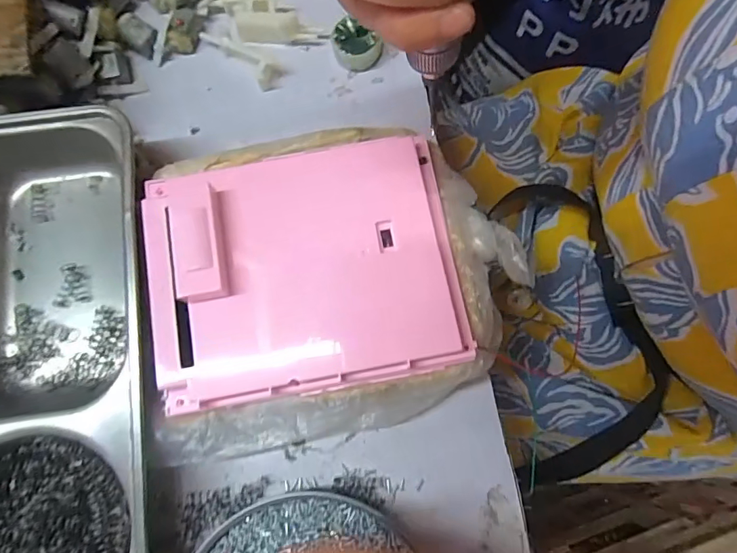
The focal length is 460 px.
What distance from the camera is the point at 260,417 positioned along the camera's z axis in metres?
0.24

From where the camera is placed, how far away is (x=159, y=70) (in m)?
0.32

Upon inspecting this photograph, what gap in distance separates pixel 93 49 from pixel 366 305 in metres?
0.25

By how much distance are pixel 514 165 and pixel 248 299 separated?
24.2 centimetres

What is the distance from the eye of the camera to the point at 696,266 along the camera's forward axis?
20.5 centimetres

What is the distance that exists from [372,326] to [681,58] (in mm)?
176

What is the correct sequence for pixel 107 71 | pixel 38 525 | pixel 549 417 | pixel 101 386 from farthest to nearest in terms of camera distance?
1. pixel 549 417
2. pixel 107 71
3. pixel 101 386
4. pixel 38 525

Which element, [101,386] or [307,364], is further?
[101,386]

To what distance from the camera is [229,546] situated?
0.791 ft

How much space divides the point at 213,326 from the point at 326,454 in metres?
0.10

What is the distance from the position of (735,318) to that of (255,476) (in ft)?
0.81

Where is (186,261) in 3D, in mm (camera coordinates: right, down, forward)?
(-89, -7, 225)

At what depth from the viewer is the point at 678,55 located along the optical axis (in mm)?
192

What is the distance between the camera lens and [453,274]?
243 millimetres

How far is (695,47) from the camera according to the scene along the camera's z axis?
0.18 metres

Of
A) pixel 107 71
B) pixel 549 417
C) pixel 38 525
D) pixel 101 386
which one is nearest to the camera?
pixel 38 525

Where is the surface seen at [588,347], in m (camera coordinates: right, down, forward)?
(0.162, 0.052, 0.338)

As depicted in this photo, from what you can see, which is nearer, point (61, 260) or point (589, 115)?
point (61, 260)

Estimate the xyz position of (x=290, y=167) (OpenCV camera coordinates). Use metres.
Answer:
(-0.042, -0.059, 0.248)

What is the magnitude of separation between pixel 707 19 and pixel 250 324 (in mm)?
233

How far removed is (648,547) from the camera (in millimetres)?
547

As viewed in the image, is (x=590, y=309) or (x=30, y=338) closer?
(x=30, y=338)

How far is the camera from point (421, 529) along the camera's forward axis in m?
0.26
